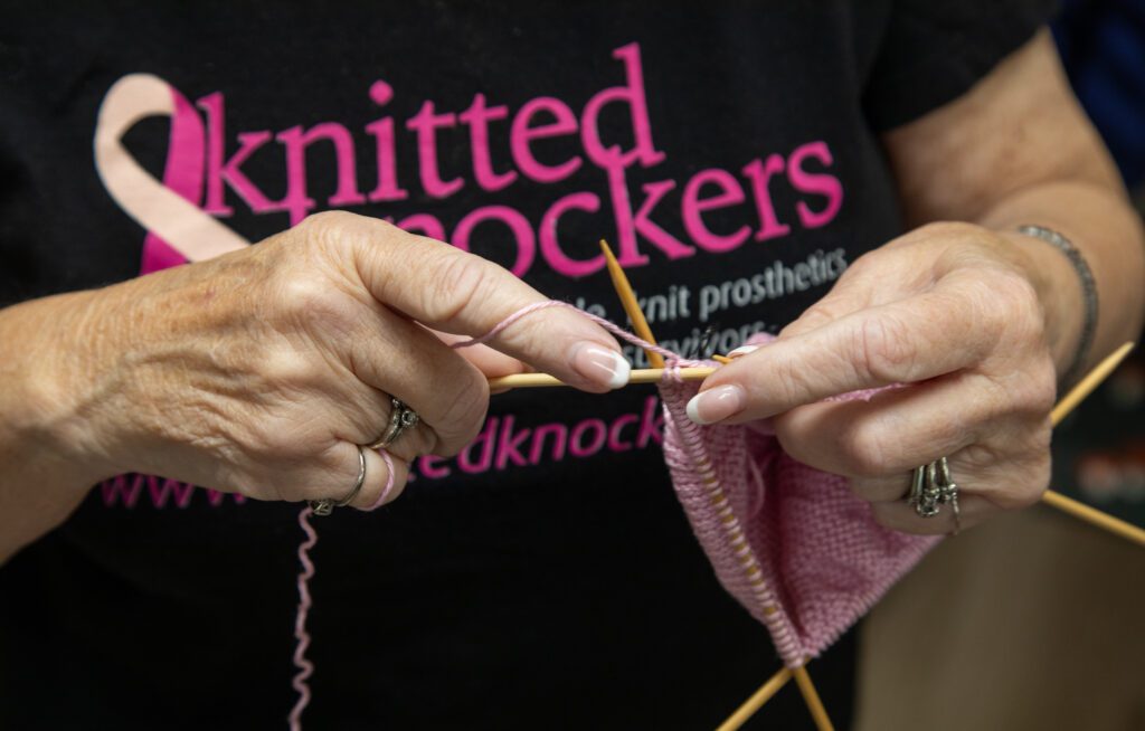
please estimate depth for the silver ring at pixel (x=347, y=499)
~37.5 cm
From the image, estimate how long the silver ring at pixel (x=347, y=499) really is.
~2.0 cm
